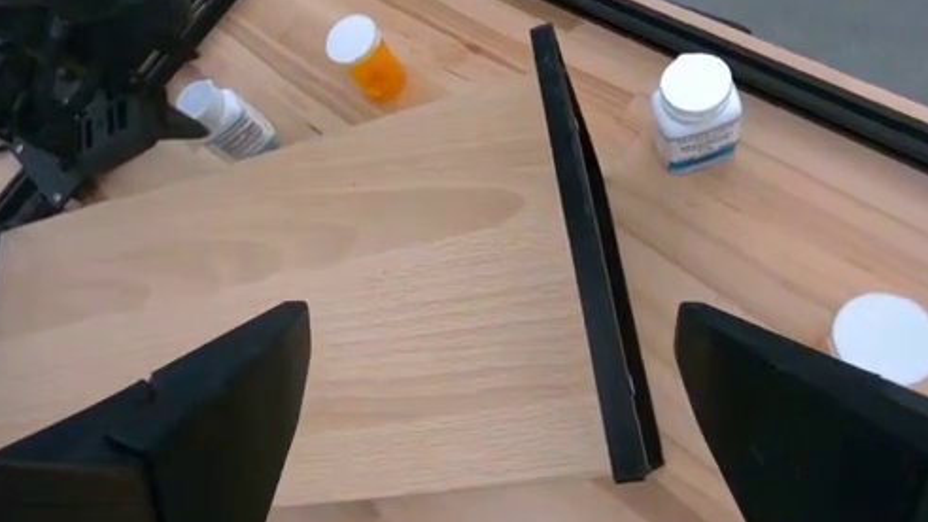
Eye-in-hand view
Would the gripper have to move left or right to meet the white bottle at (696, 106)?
It's right for the white bottle at (696, 106).
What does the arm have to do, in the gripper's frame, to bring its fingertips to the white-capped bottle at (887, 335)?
I'd say 20.5 cm right, 10.1 cm down and 16.0 cm forward.
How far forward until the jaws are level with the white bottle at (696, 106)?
25.7 cm or so.
